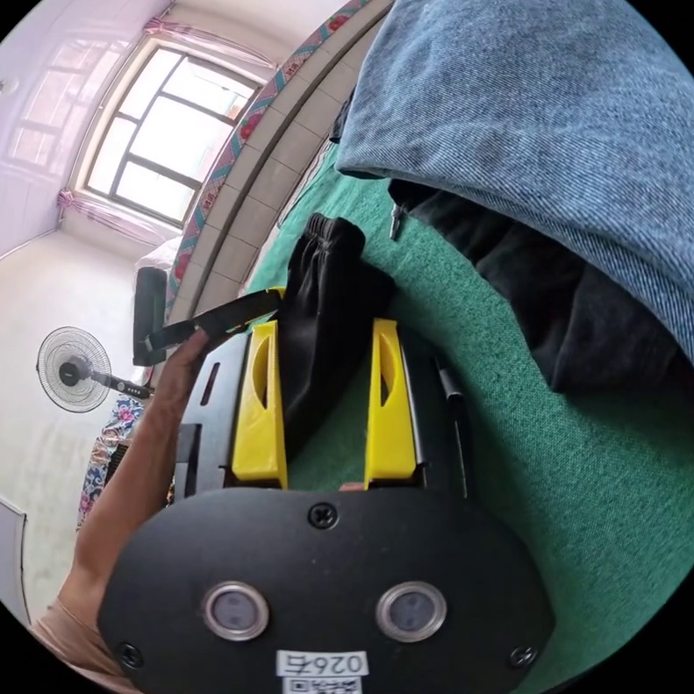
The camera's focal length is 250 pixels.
What's the camera depth reading for the spot at [535, 335] (centimeters)? Reply in plain English.
Approximately 12.2 centimeters.
what depth is the spot at [542, 297] at
Measure in centimeters. Reply in plain English.
Depth: 11.8 centimeters.
Let me know the depth of the spot at [320, 133]. Measure in centimeters. Reply in plain English.
Estimated at 118.1 centimeters.
